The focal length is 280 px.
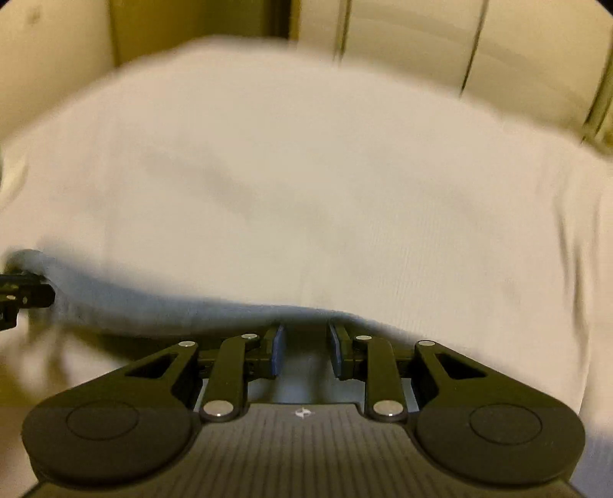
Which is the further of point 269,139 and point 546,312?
point 269,139

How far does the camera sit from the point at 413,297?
24.2cm

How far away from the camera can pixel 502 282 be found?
9.91 inches

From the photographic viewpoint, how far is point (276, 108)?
1.432 feet

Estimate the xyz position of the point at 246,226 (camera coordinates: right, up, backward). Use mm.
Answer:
(-55, 38, -281)

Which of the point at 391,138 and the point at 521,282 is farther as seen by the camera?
the point at 391,138

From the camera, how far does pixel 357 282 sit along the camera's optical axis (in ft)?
0.821

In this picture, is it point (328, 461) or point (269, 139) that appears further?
point (269, 139)

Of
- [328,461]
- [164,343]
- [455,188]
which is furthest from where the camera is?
[455,188]

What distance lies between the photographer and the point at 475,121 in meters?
0.491

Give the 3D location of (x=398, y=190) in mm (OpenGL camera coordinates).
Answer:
(114, 89, -325)

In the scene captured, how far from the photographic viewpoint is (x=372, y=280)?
252 mm

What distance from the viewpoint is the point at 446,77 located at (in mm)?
1073

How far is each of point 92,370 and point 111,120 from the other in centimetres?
44.9

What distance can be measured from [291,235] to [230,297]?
85 mm

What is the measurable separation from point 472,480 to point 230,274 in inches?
9.32

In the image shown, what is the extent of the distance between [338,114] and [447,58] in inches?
44.49

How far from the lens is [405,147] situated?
1.269 feet

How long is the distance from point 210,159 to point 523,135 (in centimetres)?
65.2

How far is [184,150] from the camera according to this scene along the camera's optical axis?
0.349 metres

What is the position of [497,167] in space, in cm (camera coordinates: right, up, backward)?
(32.1, 16.0, -37.7)

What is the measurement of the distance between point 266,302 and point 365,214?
0.466 ft

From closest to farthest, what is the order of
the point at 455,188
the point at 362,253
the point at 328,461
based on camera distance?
1. the point at 328,461
2. the point at 362,253
3. the point at 455,188
